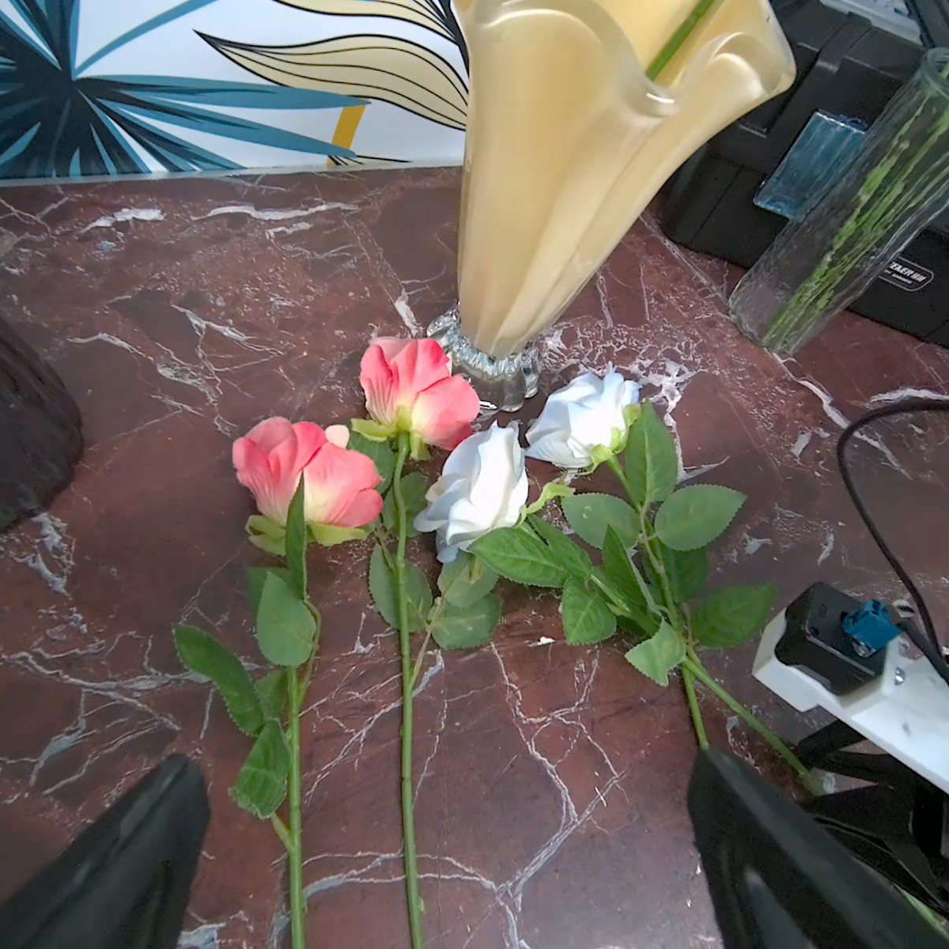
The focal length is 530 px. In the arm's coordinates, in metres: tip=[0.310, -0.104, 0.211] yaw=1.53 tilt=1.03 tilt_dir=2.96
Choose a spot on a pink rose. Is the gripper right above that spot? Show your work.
Pink rose: pixel (419, 400)
Going straight down, the gripper lands at: (355, 799)
Gap right in the picture ≈ 0.017 m
Gap up in the picture ≈ 0.198 m
Picture right, in the arm's axes = (cos(yaw), sin(yaw)) = (cos(1.53), sin(1.53)) = (0.041, 0.999)
Picture up, in the arm's axes = (-sin(yaw), cos(yaw)) = (-0.999, 0.041)
Move = gap right × picture right + gap up × picture up = 0.017 × (0.041, 0.999) + 0.198 × (-0.999, 0.041) = (-0.197, 0.025) m
Target = tip + move = (0.310, -0.104) + (-0.197, 0.025) = (0.113, -0.079) m
Length of the move = √((-0.197)² + 0.025²) = 0.199 m
Lined up (within 0.02 m)? 0.199 ≥ 0.02, so no
